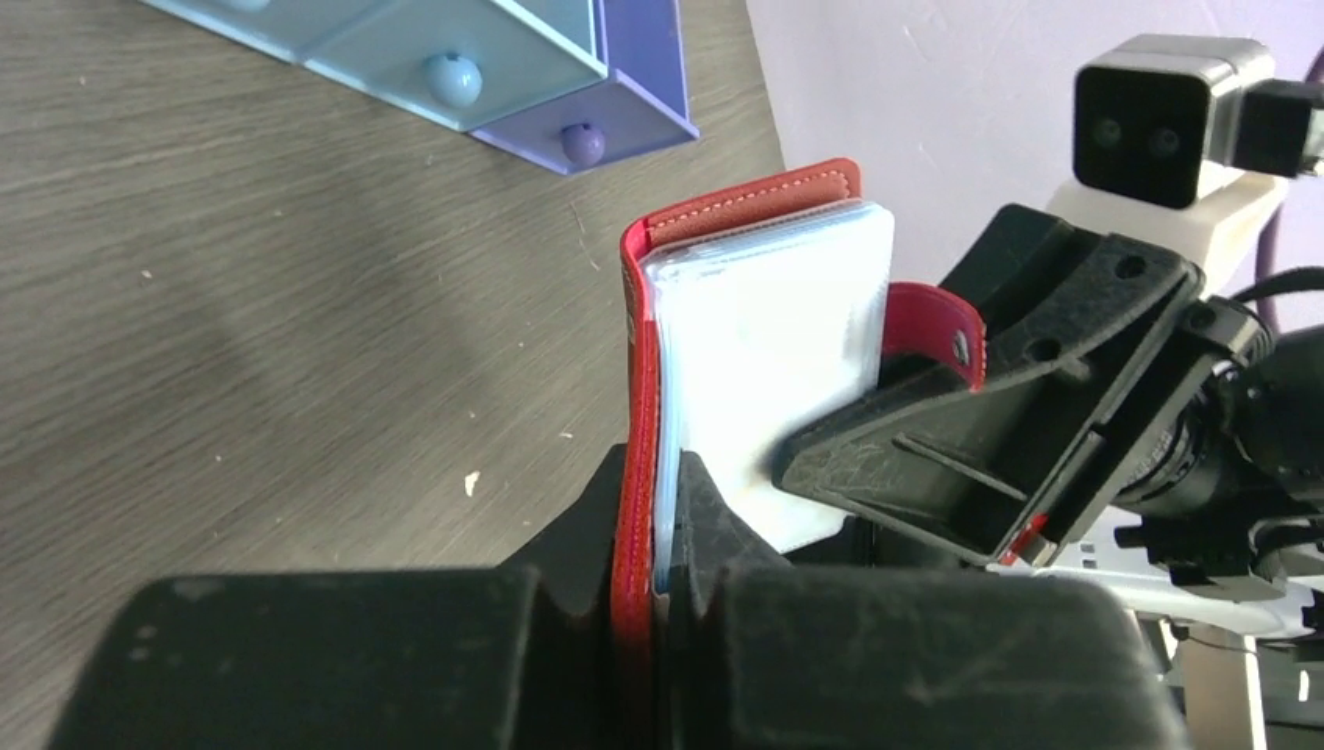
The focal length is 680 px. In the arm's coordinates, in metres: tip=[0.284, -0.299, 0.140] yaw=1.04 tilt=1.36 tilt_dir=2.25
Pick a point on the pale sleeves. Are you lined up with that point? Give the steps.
Pale sleeves: at (751, 313)
Spot straight below the gripper: (308, 494)
Error right in the picture ≈ 0.005 m
Error up in the picture ≈ 0.031 m
Picture right, in the arm's axes = (cos(yaw), sin(yaw)) = (cos(1.04), sin(1.04)) = (0.506, 0.862)
Picture up, in the arm's axes = (-sin(yaw), cos(yaw)) = (-0.862, 0.506)
Move = error right · picture right + error up · picture up = 0.005 · (0.506, 0.862) + 0.031 · (-0.862, 0.506) = (-0.024, 0.020) m
Goal = tip + move = (0.284, -0.299) + (-0.024, 0.020) = (0.260, -0.279) m
Distance to move = √((-0.024)² + 0.020²) = 0.031 m
Lined up (within 0.02 m)? 0.031 ≥ 0.02, so no
